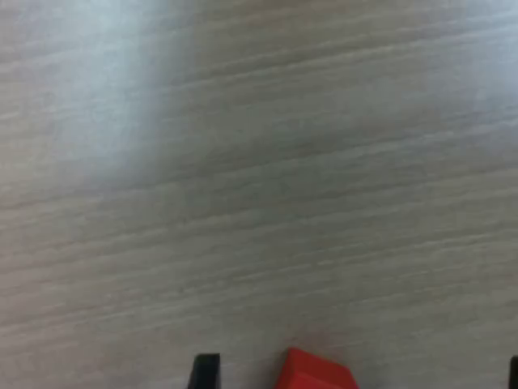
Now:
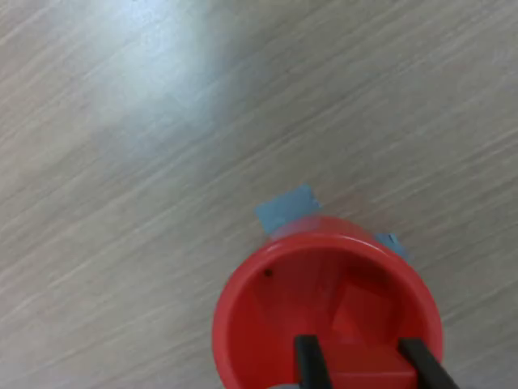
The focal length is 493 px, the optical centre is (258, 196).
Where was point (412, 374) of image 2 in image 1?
out of view
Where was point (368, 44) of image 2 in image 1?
[75, 269]
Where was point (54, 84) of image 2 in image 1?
out of view
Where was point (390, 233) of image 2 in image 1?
out of view
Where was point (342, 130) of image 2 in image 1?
[12, 360]
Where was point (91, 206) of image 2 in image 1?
out of view
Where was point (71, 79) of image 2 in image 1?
out of view
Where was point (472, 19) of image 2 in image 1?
[202, 285]
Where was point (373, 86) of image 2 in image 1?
[66, 320]
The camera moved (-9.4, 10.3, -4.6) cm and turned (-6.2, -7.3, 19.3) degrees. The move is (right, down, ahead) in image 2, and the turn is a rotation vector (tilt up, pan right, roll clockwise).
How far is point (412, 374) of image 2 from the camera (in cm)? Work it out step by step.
Match in image 1: out of view, so can't triangulate
Estimated depth ≈ 14.2 cm
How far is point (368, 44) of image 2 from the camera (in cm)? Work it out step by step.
Match in image 1: (75, 269)
Lens distortion: small
Without the rotation = (75, 269) rotated by (6.2, 7.3, -19.3) degrees = (168, 258)
Shift in y = 258 - 44 = 214 px
Pixels from centre = 258 - 196 = 62 px
Depth = (focal length × move down - pixels from centre × move ahead) / shift = (493 × 10.3 - 62 × (-4.6)) / 214 = (5077.9 - (-285.2)) / 214 = 5363.1 / 214 = 25.1 cm
